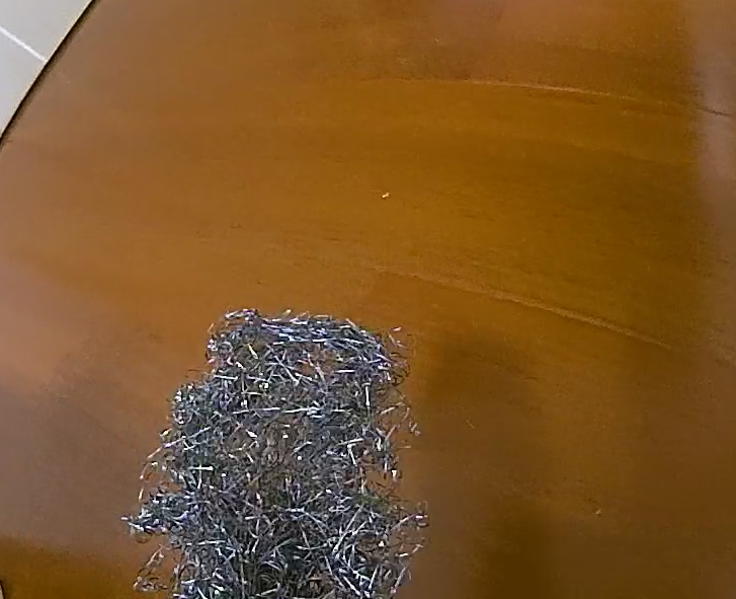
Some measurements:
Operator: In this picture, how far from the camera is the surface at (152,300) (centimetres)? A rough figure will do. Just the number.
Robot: 37
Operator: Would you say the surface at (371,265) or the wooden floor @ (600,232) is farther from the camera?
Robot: surface at (371,265)
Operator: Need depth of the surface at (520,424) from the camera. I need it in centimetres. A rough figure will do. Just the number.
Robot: 23
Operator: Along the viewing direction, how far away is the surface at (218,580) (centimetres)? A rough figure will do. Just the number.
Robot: 10
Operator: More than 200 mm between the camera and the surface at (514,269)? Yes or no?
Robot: Yes.
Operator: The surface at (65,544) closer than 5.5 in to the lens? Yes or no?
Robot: No.
